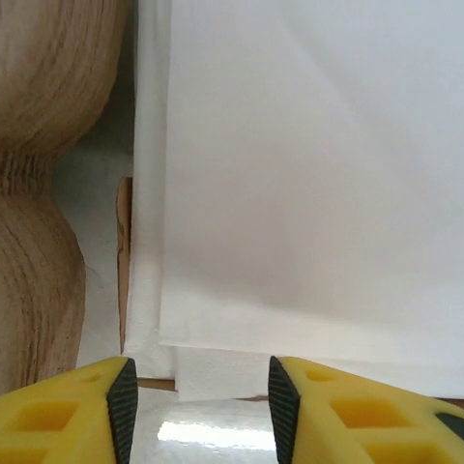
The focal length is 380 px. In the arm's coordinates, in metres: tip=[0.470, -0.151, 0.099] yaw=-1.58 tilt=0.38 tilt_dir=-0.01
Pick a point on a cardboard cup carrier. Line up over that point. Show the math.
Cardboard cup carrier: pixel (13, 193)
Going straight down, the gripper lands at: (201, 343)
Offset right in the picture ≈ -0.051 m
Offset up in the picture ≈ 0.046 m
Picture right, in the arm's axes = (cos(yaw), sin(yaw)) = (cos(-1.58), sin(-1.58)) = (-0.009, -1.000)
Picture up, in the arm's axes = (-sin(yaw), cos(yaw)) = (1.000, -0.009)
Move = offset right × picture right + offset up × picture up = -0.051 × (-0.009, -1.000) + 0.046 × (1.000, -0.009) = (0.046, 0.051) m
Goal = tip + move = (0.470, -0.151) + (0.046, 0.051) = (0.516, -0.100) m
Distance to move = √(0.046² + 0.051²) = 0.069 m
Already lined up (within 0.02 m)? 0.069 ≥ 0.02, so no
